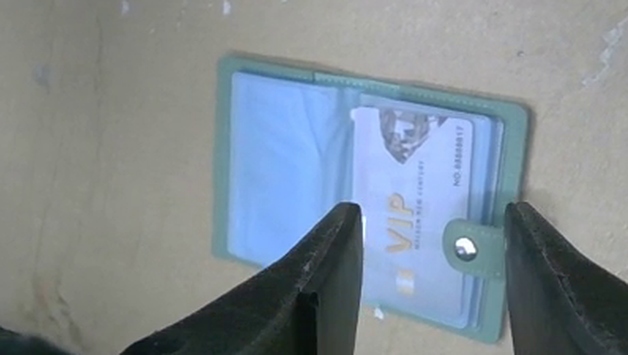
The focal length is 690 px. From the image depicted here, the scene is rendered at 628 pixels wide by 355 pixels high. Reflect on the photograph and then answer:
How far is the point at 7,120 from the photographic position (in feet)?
1.53

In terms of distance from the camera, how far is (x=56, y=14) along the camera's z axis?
418 mm

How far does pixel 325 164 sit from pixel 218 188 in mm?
73

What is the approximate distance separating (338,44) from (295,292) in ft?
0.74

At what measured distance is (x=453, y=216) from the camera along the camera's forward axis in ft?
0.93

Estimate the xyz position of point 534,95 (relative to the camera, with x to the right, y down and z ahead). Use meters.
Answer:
(0.086, -0.032, 0.259)

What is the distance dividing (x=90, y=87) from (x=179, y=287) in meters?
0.12

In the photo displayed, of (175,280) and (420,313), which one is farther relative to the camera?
(175,280)

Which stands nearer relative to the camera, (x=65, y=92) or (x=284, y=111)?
(x=284, y=111)

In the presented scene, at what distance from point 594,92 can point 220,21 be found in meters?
0.19

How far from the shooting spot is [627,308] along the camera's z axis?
0.08m

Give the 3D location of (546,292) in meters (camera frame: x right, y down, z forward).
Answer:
(0.032, 0.016, 0.090)

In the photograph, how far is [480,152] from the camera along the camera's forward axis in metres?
0.27

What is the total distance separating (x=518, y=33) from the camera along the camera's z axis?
25.7cm

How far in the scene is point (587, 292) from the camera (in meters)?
0.09

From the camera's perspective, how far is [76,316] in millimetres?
462

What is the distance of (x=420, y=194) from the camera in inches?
11.43

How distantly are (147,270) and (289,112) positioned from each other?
14.6cm

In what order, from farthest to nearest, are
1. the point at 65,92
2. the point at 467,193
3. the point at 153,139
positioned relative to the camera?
the point at 65,92, the point at 153,139, the point at 467,193

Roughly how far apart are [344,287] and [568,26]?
0.17 metres

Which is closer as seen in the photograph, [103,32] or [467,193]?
[467,193]

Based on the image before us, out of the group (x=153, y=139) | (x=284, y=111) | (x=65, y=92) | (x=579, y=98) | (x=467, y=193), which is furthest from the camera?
(x=65, y=92)

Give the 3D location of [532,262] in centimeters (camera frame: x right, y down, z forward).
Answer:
(3.4, 1.3, 10.3)
